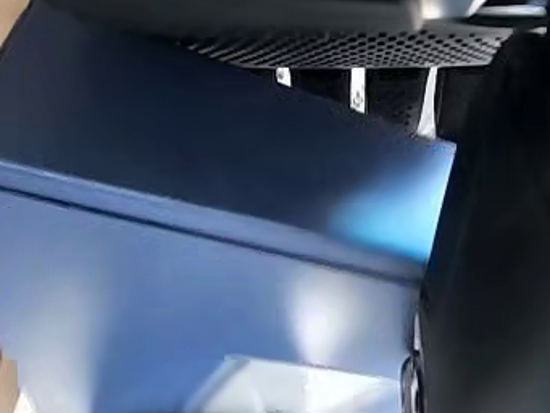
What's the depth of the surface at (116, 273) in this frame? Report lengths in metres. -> Looks like 0.113 m.
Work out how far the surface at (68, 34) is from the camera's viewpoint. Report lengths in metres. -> Estimated at 0.108 m.
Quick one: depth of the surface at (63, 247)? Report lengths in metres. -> Looks like 0.111 m.
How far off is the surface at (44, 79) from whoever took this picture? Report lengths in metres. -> About 0.104 m.
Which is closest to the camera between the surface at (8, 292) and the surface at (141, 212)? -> Should be the surface at (141, 212).
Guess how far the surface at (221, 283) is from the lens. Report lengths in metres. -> It's roughly 0.108 m from the lens.
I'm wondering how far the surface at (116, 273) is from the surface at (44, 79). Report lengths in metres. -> It's about 0.043 m.
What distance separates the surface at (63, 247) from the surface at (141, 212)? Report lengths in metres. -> About 0.024 m apart.
